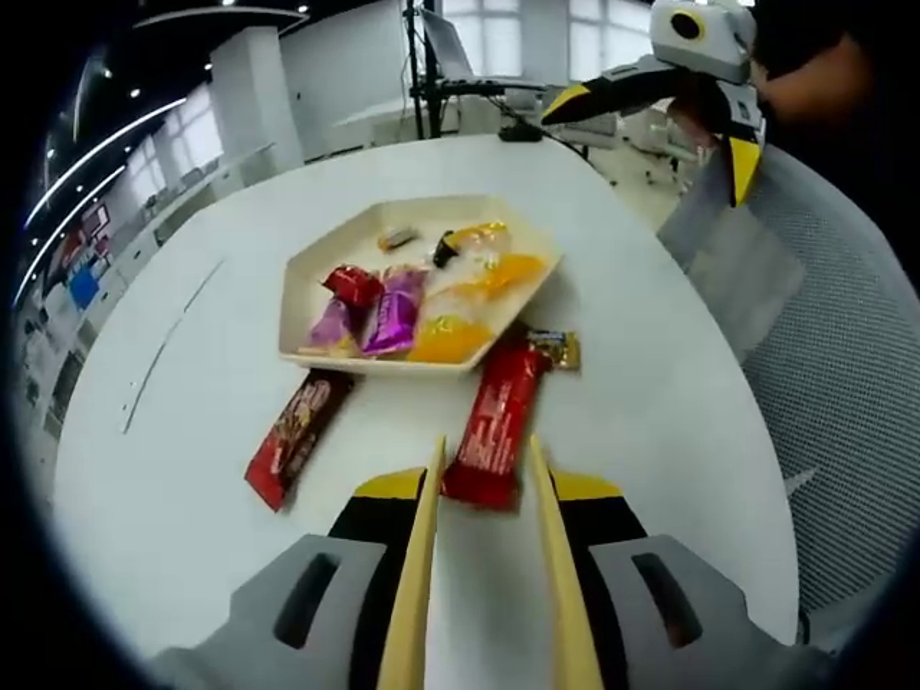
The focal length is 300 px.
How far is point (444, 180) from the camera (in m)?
0.39
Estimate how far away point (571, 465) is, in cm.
13.8
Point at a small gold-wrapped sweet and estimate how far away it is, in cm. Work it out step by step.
Location: (555, 348)
Edge pixels: (535, 348), (580, 353)
Apparent span = sqrt((580 - 535)^2 + (353 - 348)^2) = 45 px
Real span ≈ 2.8 cm
Depth = focal length * real span / apparent span = 300 * 2.8 / 45 = 18.7 cm
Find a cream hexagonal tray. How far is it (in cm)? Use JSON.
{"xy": [309, 281], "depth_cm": 22.8}
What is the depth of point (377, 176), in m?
0.44
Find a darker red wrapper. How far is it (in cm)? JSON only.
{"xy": [295, 431], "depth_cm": 14.0}
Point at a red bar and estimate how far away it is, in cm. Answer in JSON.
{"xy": [493, 424], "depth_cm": 14.1}
